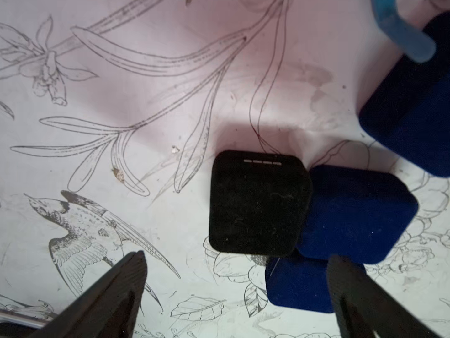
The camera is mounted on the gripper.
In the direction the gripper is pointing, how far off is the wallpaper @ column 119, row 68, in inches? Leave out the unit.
1.9
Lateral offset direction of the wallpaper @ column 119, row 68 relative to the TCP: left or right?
left
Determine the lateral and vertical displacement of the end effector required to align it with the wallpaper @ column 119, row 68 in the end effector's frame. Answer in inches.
left 2.4, then up 2.8
